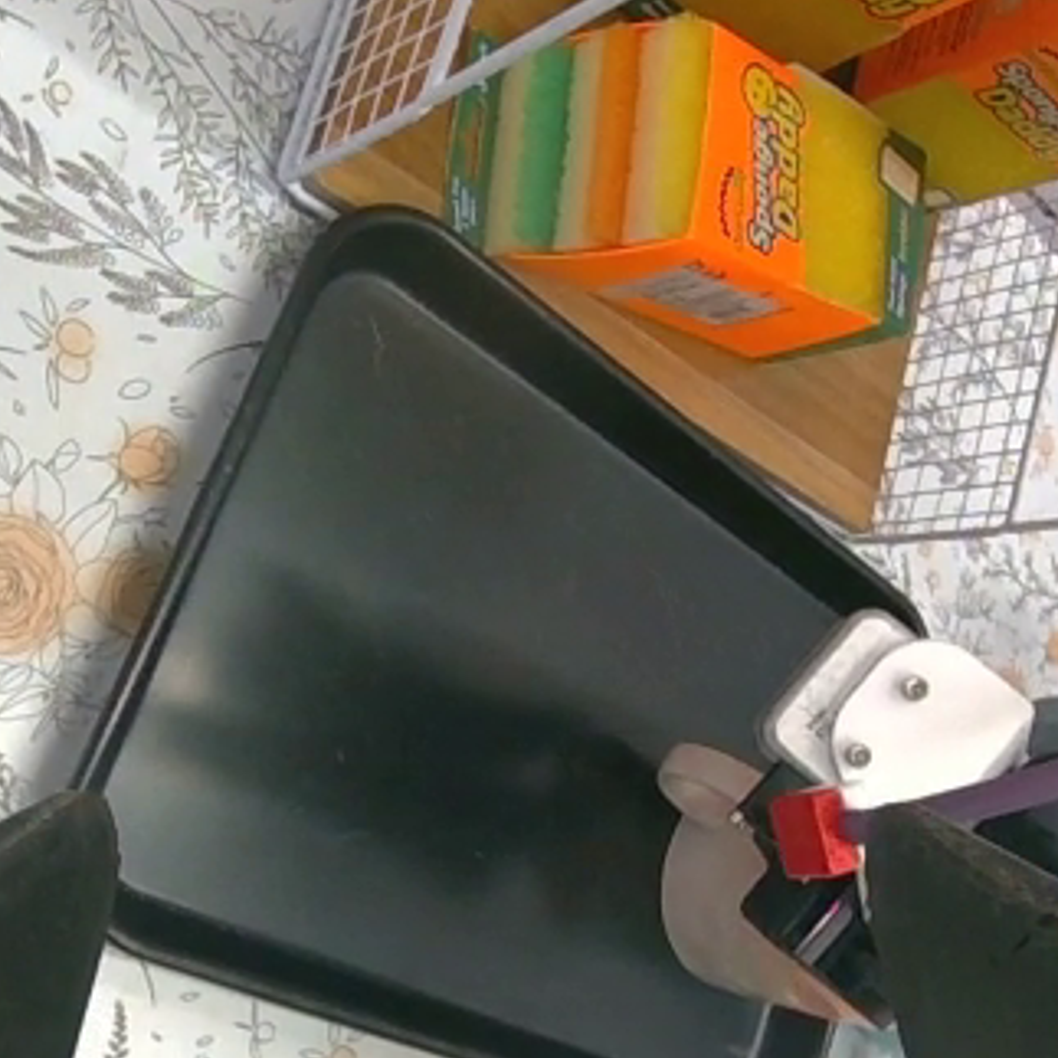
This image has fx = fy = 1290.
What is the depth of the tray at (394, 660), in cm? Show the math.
Actual span ≈ 23.8 cm
Opposite edges: (409, 1039), (630, 377)
Span in pixels = √((630 − 409)² + (1039 − 377)²) = 698 px
Depth = focal length × actual span / span in pixels = 1290 × 23.8 / 698 = 44.0 cm
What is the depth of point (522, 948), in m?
0.46
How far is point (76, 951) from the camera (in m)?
0.14
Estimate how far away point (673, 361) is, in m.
0.48
